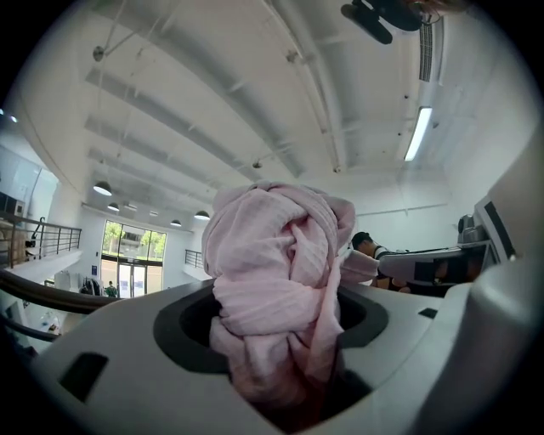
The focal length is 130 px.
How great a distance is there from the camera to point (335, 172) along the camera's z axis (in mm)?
3349

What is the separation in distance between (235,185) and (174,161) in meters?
2.221

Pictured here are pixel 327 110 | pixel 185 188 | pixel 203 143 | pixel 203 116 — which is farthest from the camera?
pixel 185 188

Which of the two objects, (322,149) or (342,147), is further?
(322,149)

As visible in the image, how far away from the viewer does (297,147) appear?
2.813m

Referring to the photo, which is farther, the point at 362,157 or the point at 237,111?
the point at 362,157

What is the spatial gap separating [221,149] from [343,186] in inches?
133.67

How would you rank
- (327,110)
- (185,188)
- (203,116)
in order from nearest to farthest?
(327,110), (203,116), (185,188)

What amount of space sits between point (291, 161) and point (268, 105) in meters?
1.658

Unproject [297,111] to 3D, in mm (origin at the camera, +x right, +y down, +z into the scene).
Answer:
(428, -1871, 1923)

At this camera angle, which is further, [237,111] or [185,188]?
[185,188]

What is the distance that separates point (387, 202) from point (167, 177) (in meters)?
6.505

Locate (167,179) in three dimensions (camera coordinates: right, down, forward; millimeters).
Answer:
(-3693, -1239, 3625)

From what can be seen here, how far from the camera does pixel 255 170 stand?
12.619ft

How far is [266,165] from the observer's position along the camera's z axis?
3.565 metres

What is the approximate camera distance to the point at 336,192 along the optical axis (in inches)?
127.21

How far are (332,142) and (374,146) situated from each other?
113.6 cm

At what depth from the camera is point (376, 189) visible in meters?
2.703

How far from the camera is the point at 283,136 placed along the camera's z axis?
254.4 cm

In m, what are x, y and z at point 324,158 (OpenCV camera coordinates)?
(1.333, -1.492, 3.070)

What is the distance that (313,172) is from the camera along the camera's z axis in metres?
3.708

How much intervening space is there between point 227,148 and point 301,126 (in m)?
1.892

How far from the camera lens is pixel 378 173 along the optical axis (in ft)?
8.937
